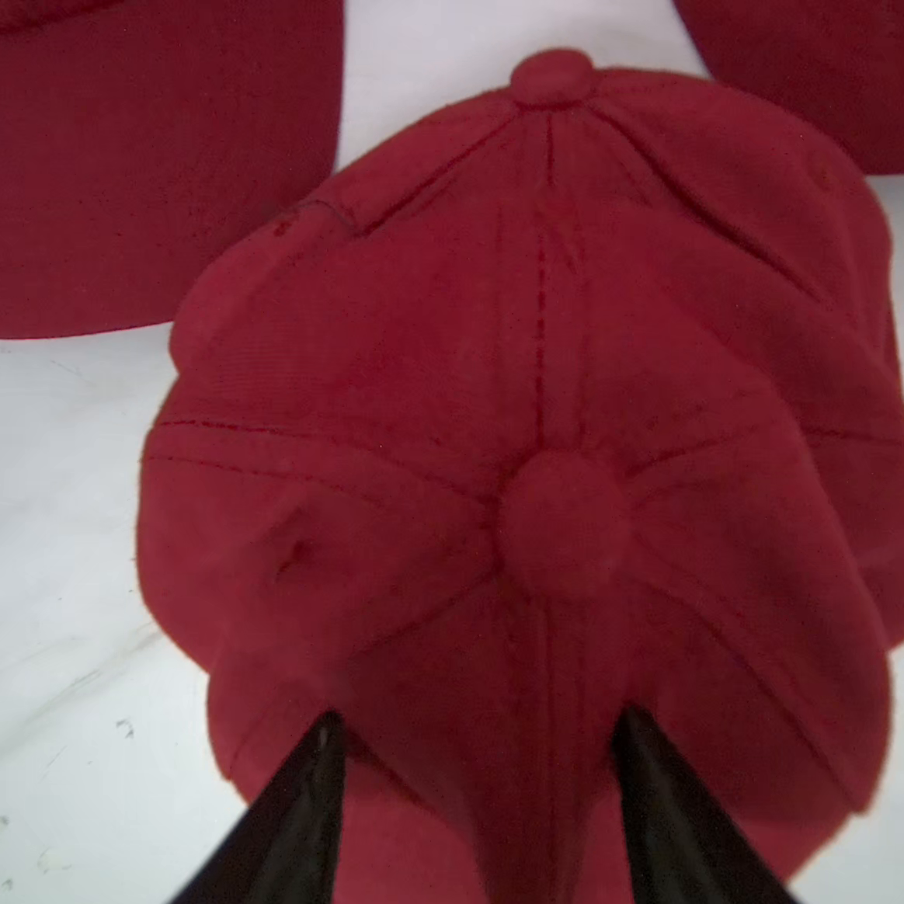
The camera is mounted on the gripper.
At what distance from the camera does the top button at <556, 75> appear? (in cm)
9.9 centimeters or so.
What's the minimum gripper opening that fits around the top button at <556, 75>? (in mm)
My estimate is 16 millimeters.
